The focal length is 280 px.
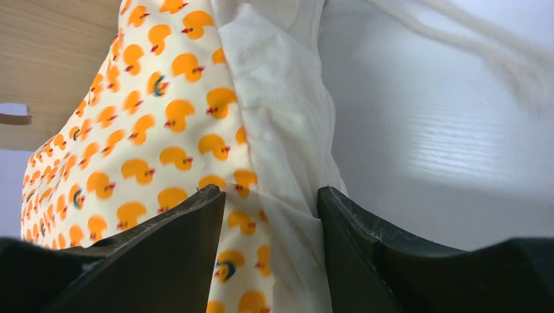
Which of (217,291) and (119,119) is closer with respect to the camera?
(217,291)

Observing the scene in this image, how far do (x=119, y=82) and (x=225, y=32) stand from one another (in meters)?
0.086

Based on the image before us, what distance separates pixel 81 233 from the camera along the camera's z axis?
0.173 m

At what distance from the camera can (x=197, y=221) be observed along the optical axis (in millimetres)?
102

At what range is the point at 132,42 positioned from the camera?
17.6 centimetres

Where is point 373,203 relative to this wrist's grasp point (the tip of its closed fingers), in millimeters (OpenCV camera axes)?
(84, 21, 83)

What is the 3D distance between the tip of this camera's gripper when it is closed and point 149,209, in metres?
0.066

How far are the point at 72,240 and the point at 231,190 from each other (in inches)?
4.74

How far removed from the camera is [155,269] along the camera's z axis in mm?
66

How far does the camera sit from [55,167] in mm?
239

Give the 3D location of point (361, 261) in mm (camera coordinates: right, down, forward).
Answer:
(24, 30, 79)

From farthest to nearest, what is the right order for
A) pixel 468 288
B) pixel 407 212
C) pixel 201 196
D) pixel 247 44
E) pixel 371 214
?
pixel 407 212, pixel 247 44, pixel 201 196, pixel 371 214, pixel 468 288

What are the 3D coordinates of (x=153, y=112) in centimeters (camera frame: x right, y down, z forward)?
(-7.0, -2.5, 16.2)

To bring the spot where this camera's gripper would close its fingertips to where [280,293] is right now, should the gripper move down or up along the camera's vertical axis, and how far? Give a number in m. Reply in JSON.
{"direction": "down", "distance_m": 0.046}

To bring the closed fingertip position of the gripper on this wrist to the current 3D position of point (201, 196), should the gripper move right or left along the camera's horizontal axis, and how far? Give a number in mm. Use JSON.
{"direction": "left", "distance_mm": 28}

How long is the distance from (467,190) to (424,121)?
56 millimetres

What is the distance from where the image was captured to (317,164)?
0.139 metres

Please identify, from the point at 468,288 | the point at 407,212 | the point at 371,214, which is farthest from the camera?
the point at 407,212

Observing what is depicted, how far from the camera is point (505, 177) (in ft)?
0.590

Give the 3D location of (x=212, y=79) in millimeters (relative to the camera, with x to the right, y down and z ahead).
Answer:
(-33, -41, 151)

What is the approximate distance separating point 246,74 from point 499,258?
126 millimetres

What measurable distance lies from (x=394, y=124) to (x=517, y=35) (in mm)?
91

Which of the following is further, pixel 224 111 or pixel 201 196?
pixel 224 111

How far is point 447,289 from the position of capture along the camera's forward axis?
4.6 cm

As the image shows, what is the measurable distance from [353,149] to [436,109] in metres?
0.070

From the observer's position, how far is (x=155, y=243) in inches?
2.87
